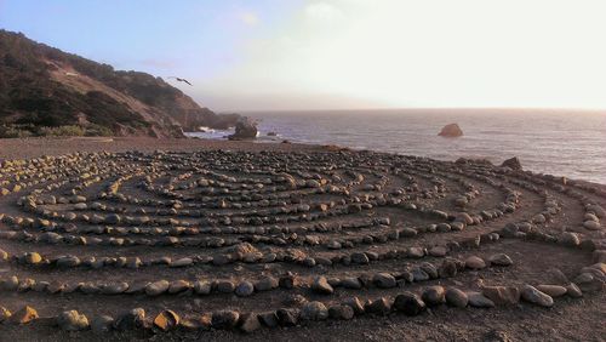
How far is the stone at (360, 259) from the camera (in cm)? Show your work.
Edge pixels: (351, 258), (368, 258)
True span: about 22.0 cm
Apparent span = 368 - 351 = 17 px
Focal length: about 500 px
Distance from the camera = focal length * true span / apparent span = 500 * 22.0 / 17 = 647.1 cm
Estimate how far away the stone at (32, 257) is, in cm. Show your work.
Edge pixels: (25, 258), (42, 258)
True span: about 21.0 cm
Apparent span = 42 - 25 = 17 px
Distance from the camera = focal length * true span / apparent span = 500 * 21.0 / 17 = 617.6 cm
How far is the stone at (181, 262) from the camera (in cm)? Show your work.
Edge pixels: (169, 265), (193, 261)
True span: about 29.5 cm
Apparent span = sqrt((193 - 169)^2 + (265 - 261)^2) = 24 px
Distance from the camera = focal length * true span / apparent span = 500 * 29.5 / 24 = 614.6 cm
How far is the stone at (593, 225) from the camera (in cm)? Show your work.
Edge pixels: (583, 223), (601, 226)
True span: about 29.4 cm
Apparent span = sqrt((601 - 583)^2 + (226 - 223)^2) = 18 px
Distance from the camera = focal length * true span / apparent span = 500 * 29.4 / 18 = 816.7 cm
